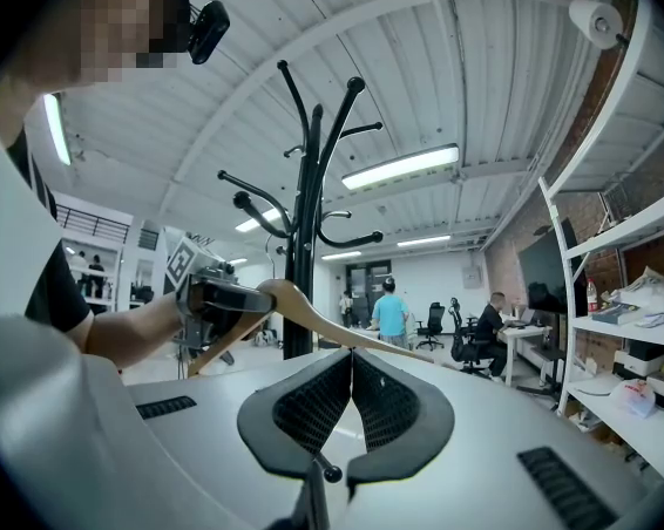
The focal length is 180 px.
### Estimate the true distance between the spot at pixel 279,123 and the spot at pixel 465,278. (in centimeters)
The Euclidean distance from the spot at pixel 279,123 to the spot at pixel 465,278 measures 504 centimeters.

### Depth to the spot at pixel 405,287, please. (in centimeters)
In camera coordinates, the spot at pixel 405,287 has a depth of 471 centimeters.

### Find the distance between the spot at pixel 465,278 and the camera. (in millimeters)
From where the picture was taken, the spot at pixel 465,278 is about 3915 millimeters away.

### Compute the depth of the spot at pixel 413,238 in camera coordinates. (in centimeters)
The distance from the camera to the spot at pixel 413,238 is 381 centimeters.

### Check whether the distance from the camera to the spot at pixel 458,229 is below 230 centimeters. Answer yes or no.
no

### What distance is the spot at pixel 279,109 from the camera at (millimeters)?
From the lens, the spot at pixel 279,109 is about 1288 millimeters away.

